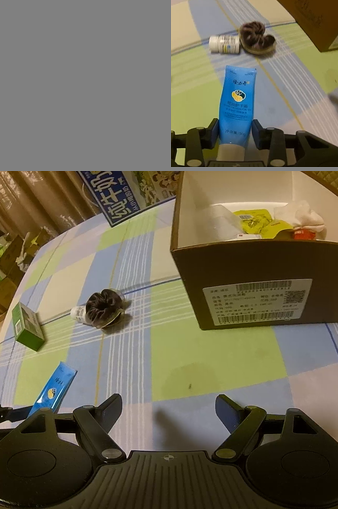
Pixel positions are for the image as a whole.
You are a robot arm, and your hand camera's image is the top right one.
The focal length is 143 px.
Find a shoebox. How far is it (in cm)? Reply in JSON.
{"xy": [315, 9], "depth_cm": 21.9}
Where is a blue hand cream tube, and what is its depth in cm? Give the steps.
Position in the image: (237, 100)
Edges: (219, 112), (253, 115)
Size in pixels = sqrt((253 - 219)^2 + (115 - 112)^2) = 34 px
Real size: about 4.0 cm
Distance = focal length * real size / size in pixels = 143 * 4.0 / 34 = 16.8 cm
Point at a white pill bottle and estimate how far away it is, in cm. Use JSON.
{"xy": [224, 44], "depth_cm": 21.1}
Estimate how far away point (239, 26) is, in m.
0.261
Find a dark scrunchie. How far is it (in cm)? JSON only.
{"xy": [256, 36], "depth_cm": 20.7}
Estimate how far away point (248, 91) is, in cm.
18.1
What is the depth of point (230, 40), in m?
0.211
